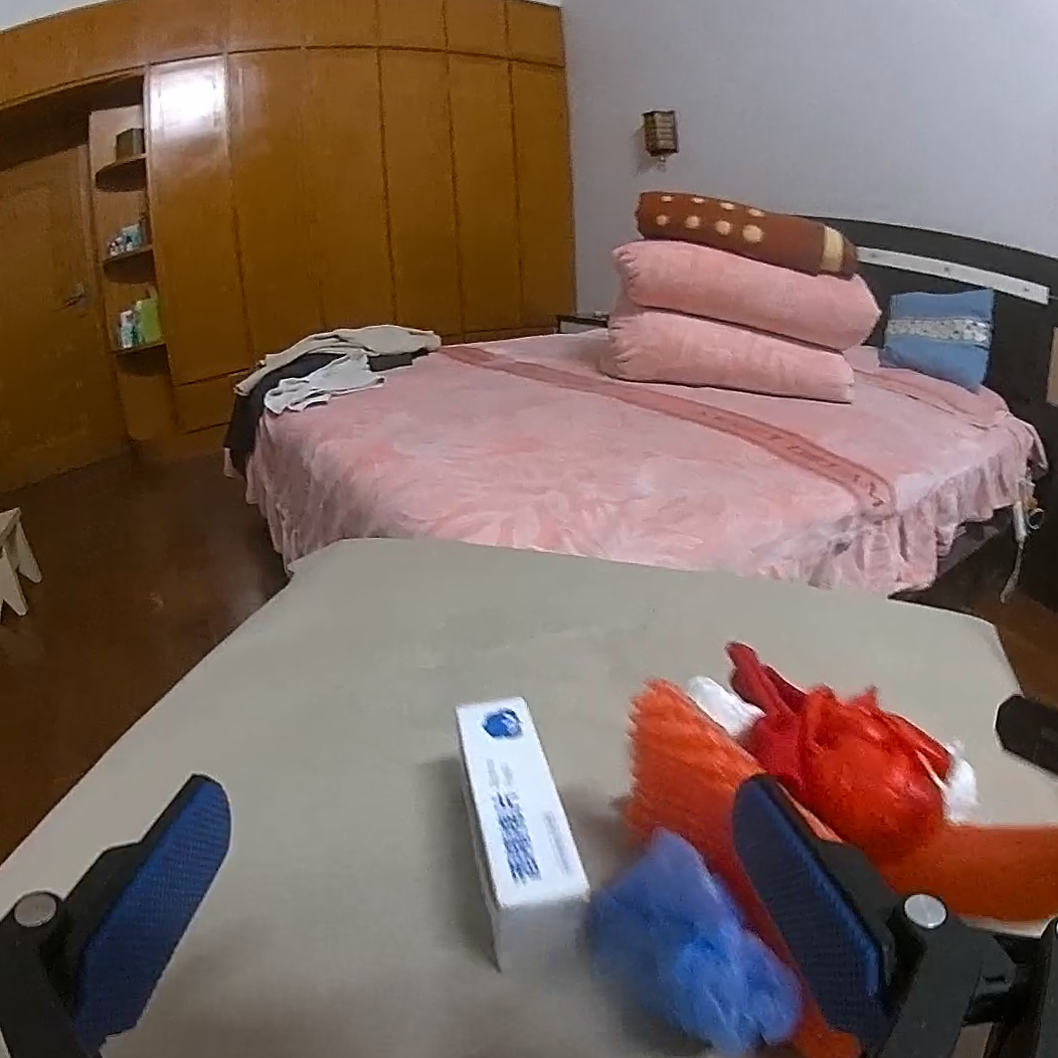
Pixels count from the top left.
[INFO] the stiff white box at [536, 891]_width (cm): 3.3
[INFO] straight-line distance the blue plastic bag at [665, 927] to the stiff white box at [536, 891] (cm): 4.4
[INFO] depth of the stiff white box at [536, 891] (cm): 18.5
